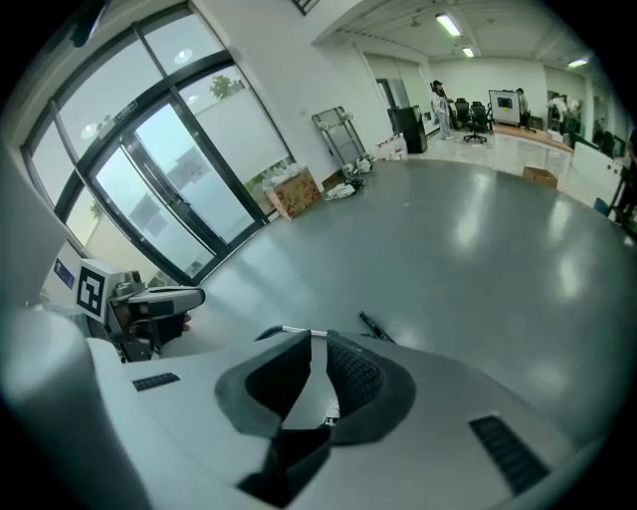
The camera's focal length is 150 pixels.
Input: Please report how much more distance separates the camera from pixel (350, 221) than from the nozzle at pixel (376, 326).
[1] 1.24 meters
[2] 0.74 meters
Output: 2
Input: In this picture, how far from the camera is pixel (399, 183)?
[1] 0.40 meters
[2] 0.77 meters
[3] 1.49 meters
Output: 3
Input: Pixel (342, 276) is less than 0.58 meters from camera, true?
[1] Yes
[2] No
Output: 2
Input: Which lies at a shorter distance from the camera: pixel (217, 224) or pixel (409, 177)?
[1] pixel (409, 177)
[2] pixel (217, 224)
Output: 1
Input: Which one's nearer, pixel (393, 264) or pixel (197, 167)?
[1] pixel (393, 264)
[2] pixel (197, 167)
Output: 1
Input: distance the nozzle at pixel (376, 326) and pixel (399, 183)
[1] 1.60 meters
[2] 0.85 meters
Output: 1
